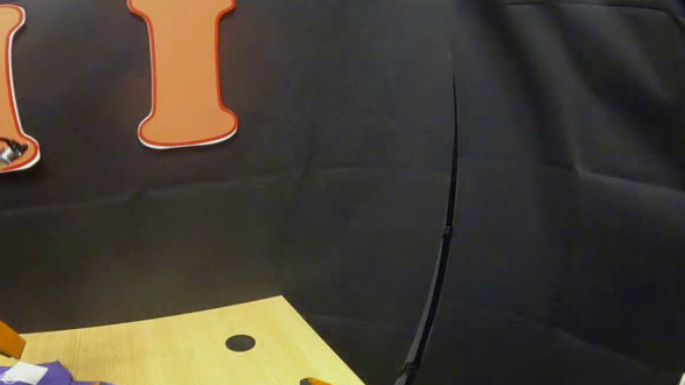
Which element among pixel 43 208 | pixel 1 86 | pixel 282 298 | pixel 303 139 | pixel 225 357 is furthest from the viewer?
pixel 282 298

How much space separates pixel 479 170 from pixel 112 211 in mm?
728

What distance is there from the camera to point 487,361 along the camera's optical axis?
2.645 feet

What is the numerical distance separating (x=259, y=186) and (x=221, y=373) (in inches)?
14.18

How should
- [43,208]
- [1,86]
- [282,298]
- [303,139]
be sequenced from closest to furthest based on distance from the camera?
[1,86] < [43,208] < [303,139] < [282,298]

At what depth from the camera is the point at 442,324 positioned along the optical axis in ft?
2.924

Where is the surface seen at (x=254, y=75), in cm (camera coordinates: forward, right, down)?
(56.1, -12.5, -21.3)

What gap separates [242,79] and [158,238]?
13.02 inches

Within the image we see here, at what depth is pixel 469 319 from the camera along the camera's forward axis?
84.3 cm

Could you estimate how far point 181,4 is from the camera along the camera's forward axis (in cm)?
45.8

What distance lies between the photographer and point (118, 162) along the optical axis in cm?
47.8

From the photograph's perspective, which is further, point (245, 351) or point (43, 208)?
point (245, 351)

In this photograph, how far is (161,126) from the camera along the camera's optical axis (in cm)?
49.8

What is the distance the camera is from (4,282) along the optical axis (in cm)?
42.1

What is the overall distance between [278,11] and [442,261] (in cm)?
69.2

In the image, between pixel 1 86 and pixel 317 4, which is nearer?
pixel 1 86

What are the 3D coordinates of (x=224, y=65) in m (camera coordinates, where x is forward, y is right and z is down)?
(0.527, -0.164, -0.224)

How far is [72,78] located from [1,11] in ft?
0.572

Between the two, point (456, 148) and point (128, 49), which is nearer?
point (128, 49)

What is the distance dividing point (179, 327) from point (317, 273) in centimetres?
31.4

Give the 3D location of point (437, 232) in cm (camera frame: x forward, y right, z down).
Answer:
(87.2, 23.1, 9.9)

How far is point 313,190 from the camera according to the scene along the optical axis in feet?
2.285

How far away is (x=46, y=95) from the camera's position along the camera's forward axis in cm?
38.0
